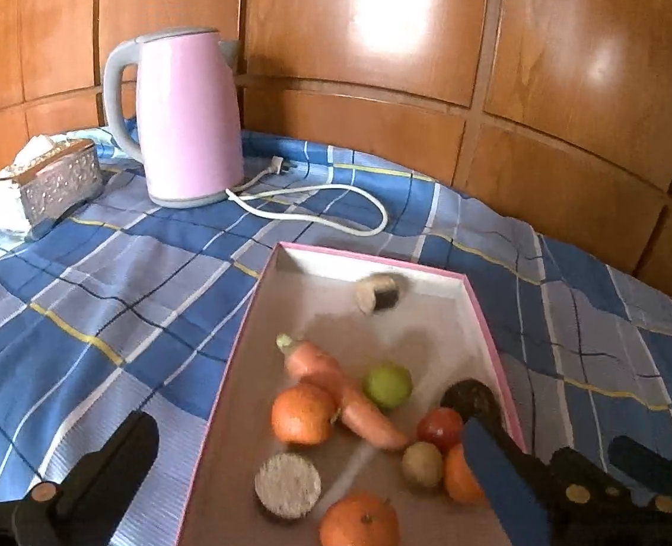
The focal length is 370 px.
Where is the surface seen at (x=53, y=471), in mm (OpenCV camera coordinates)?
(-174, 120, 149)

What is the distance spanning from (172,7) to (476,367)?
2.424ft

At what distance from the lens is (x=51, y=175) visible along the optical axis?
37.9cm

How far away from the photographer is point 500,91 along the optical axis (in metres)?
0.456

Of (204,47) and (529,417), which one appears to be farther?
(204,47)

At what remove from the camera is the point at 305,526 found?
159 millimetres

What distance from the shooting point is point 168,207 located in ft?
1.480

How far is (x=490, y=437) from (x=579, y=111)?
0.557 metres

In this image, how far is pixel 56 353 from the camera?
22.4cm

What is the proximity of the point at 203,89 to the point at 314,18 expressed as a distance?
231mm

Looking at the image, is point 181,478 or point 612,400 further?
point 612,400

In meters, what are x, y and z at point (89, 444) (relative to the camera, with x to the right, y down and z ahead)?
(-0.154, 0.105, 0.171)

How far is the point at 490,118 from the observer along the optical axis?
19.17 inches

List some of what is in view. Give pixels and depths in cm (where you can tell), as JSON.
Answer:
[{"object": "green fruit", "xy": [389, 384], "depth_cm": 21.9}, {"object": "red fruit", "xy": [441, 427], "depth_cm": 20.0}, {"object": "white cord", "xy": [316, 189]}, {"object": "carrot", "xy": [343, 395], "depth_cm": 20.9}, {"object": "silver tissue box", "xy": [44, 187], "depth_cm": 36.9}, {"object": "dark round fruit", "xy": [471, 398], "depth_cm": 22.3}]

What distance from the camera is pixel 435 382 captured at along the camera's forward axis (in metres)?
0.261

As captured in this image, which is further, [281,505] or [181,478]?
[181,478]

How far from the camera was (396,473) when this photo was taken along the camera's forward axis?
0.634 feet

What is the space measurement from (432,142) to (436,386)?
15.88 inches
